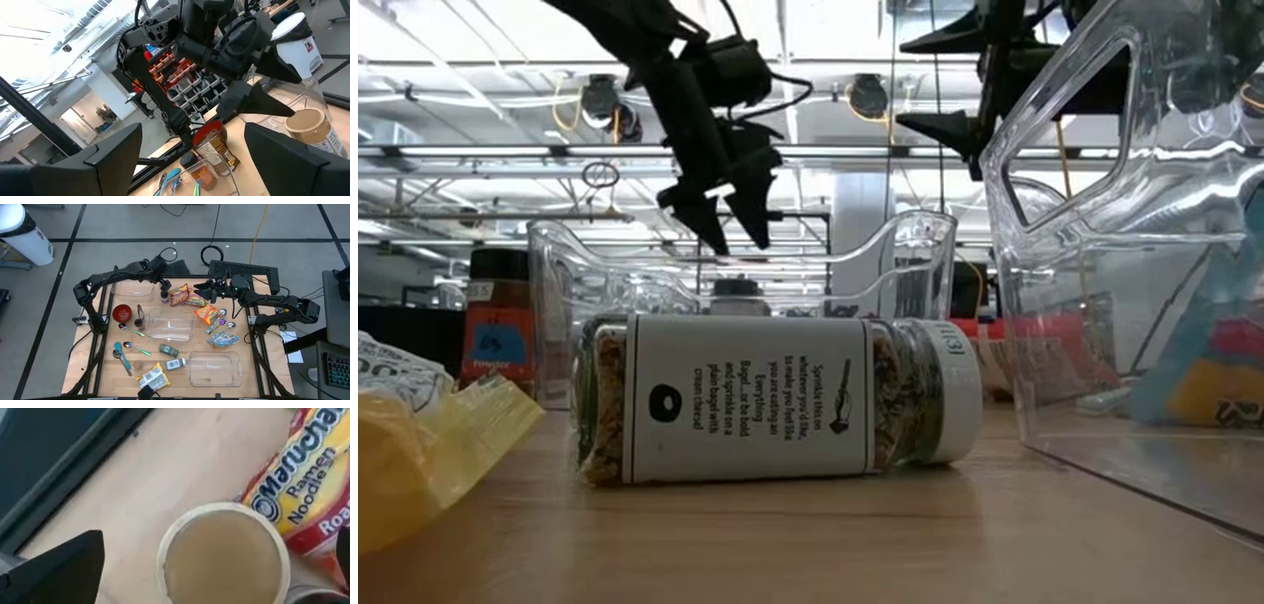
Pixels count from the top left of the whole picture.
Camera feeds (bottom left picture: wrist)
Lining the jaws up with the tan lid at pixel (226, 570) requires a translation of 7 millimetres to the right and 32 millimetres down.
From the lens, the tan lid at pixel (226, 570) is about 148 millimetres away.
